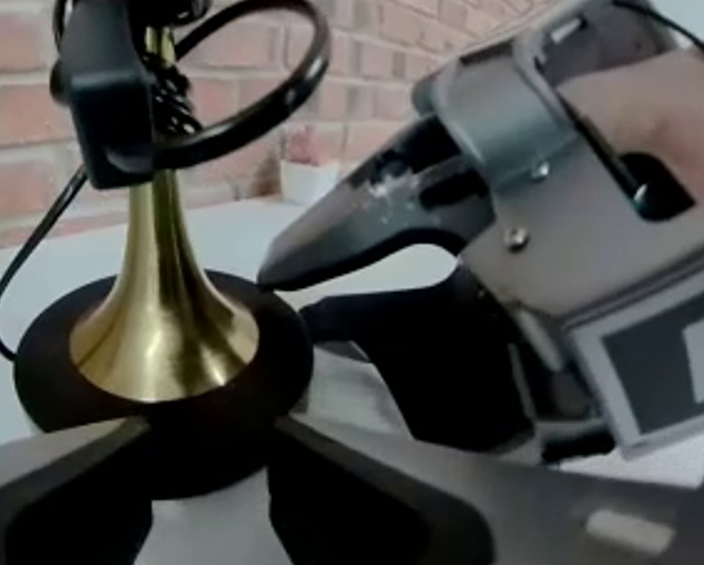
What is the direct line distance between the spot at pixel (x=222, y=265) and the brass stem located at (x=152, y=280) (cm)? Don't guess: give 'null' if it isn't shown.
14.9 cm
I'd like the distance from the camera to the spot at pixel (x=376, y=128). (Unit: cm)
55.9 cm
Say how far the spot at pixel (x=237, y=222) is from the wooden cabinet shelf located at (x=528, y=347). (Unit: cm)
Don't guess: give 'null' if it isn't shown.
null
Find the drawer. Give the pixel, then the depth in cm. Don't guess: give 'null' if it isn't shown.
null
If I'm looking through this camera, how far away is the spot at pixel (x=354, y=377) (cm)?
19.8 cm
